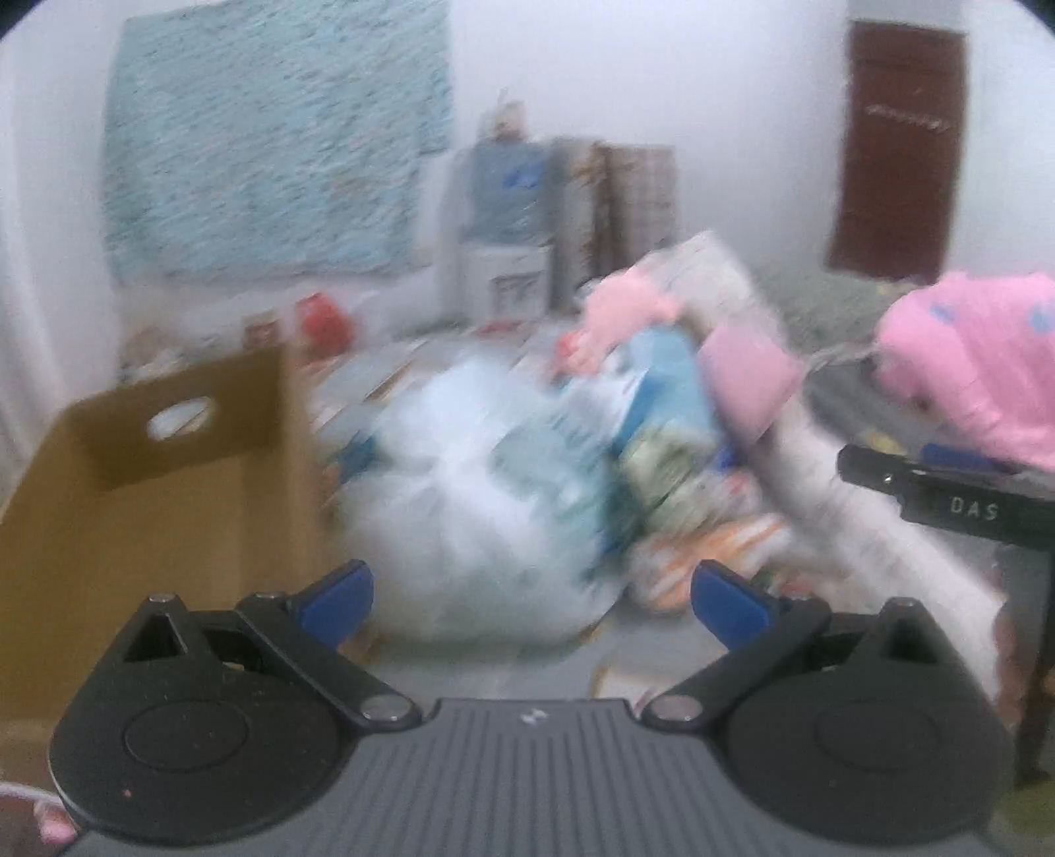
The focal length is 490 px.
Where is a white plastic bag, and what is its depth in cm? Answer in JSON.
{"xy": [488, 507], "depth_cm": 28.8}
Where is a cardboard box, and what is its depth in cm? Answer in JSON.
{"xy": [132, 501], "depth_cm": 39.7}
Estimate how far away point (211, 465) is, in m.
0.45
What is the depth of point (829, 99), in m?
1.84
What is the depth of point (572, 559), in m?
0.30
